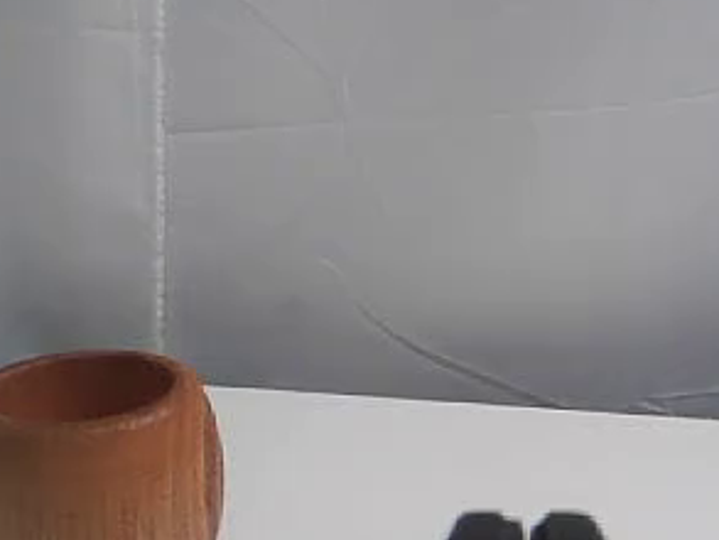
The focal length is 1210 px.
**What's the range from the camera to the pale curtain located at (x=656, y=79)?**
29.8 in.

**The spot at (x=30, y=258) vs the mortar located at (x=87, y=509), which is nearer the lens?**
The mortar located at (x=87, y=509).

**For this image, determine the depth of the spot at (x=89, y=460).**
18.0 in.

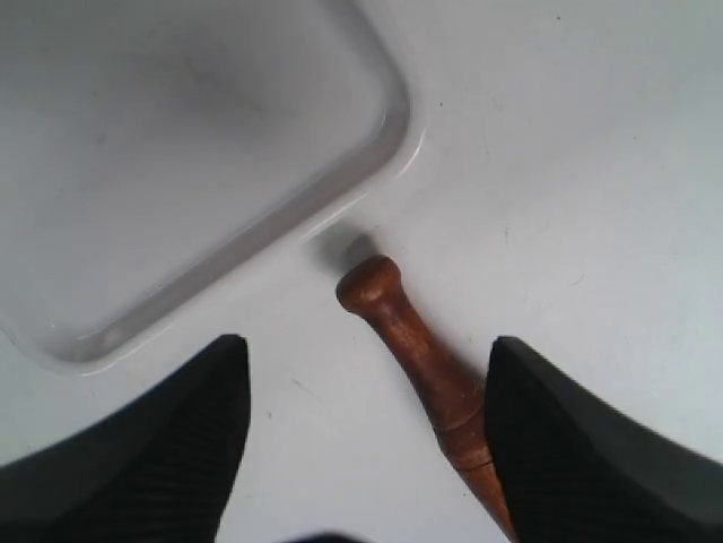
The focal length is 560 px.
**What's the range from the camera to the pestle located at (x=418, y=350)?**
7.8 in.

**The spot at (x=636, y=472) vs the spot at (x=202, y=508), which is nearer the lens?**
The spot at (x=636, y=472).

**For this image, determine the depth of the spot at (x=277, y=485).**
9.7 in.

